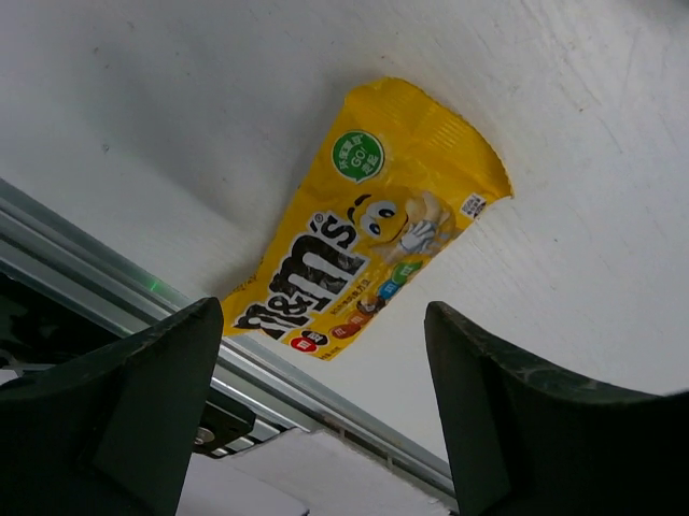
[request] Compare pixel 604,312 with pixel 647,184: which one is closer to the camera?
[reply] pixel 647,184
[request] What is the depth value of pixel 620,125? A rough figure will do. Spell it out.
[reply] one hundred thirty-three millimetres
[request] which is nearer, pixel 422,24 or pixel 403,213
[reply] pixel 422,24
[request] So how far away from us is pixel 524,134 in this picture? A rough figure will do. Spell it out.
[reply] one hundred thirty-eight millimetres
